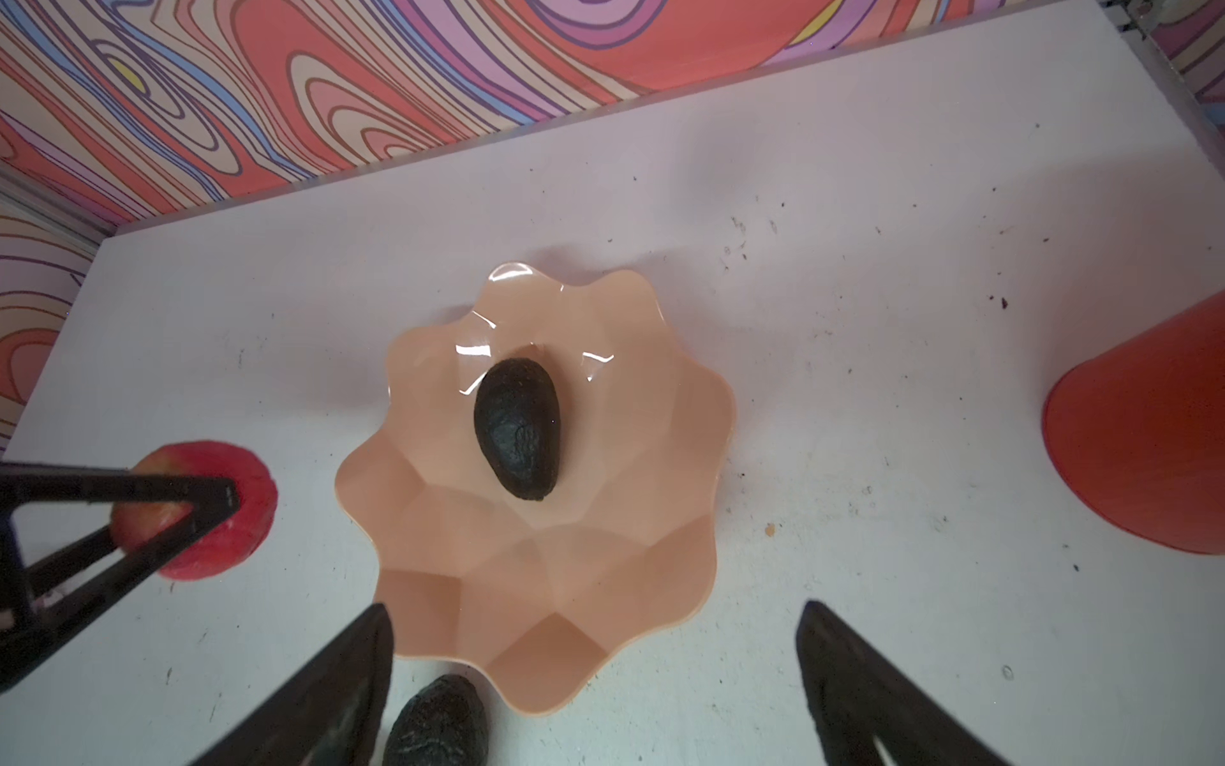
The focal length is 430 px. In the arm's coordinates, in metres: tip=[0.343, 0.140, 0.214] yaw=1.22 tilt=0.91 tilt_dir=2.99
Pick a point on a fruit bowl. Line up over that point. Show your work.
Fruit bowl: pixel (517, 586)
Where the gripper would land: (656, 599)
Gap right in the image ≈ -0.093 m
Gap up in the image ≈ 0.006 m
Image right, in the arm's axes = (cos(yaw), sin(yaw)) = (cos(1.22), sin(1.22)) = (0.344, 0.939)
Image up, in the arm's axes = (-sin(yaw), cos(yaw)) = (-0.939, 0.344)
Move = gap right × image right + gap up × image up = -0.093 × (0.344, 0.939) + 0.006 × (-0.939, 0.344) = (-0.038, -0.085) m
Goal = tip + move = (0.343, 0.140) + (-0.038, -0.085) = (0.305, 0.055) m
Distance to move = √((-0.038)² + (-0.085)²) = 0.093 m
Lined up already (within 0.02 m)? 0.093 ≥ 0.02, so no
